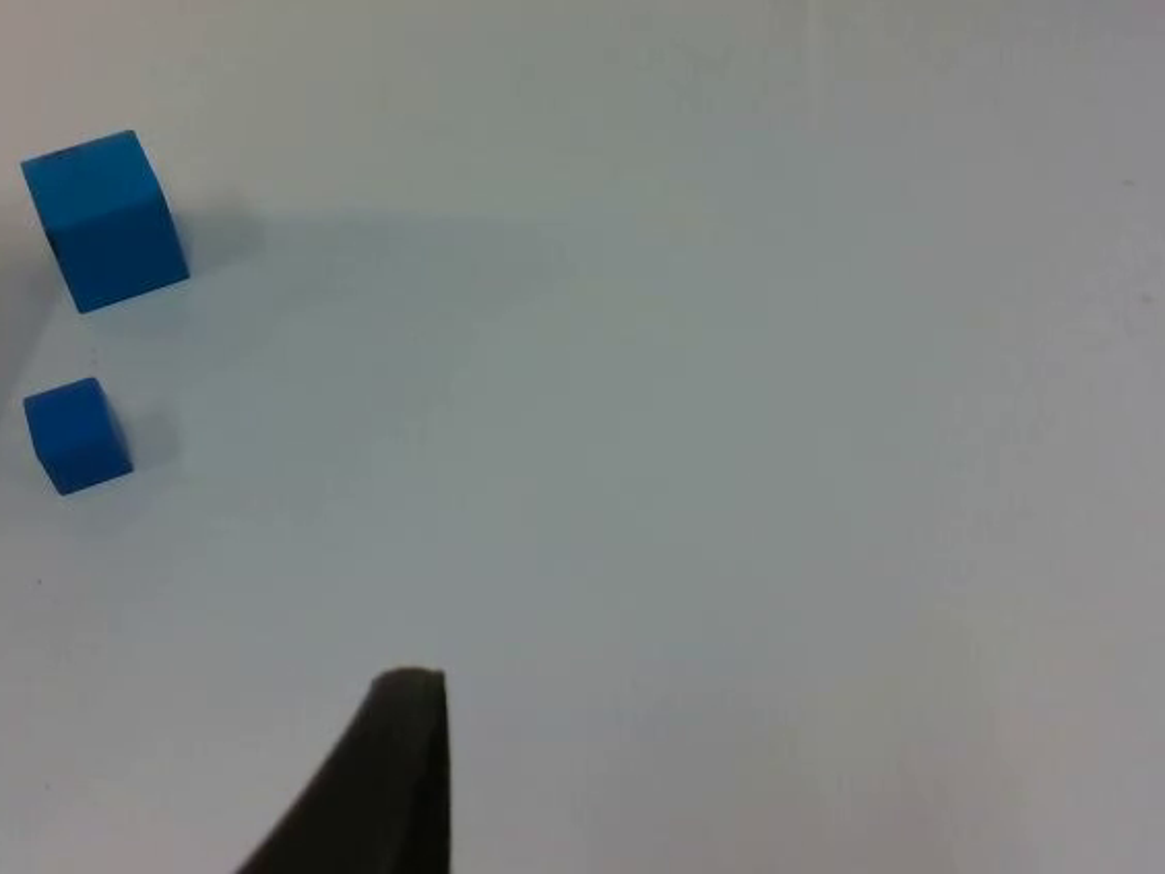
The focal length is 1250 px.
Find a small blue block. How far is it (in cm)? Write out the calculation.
Pixel: (77, 432)
Opposite edges: (59, 386), (92, 484)
Apparent size = sqrt((92 - 59)^2 + (484 - 386)^2) = 103 px
True size: about 3.9 cm
Depth = focal length * true size / apparent size = 1250 * 3.9 / 103 = 47.3 cm
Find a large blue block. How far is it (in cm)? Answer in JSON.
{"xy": [104, 220], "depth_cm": 51.3}
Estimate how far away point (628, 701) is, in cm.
41.8
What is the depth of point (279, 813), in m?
0.400
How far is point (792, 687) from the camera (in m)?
0.419
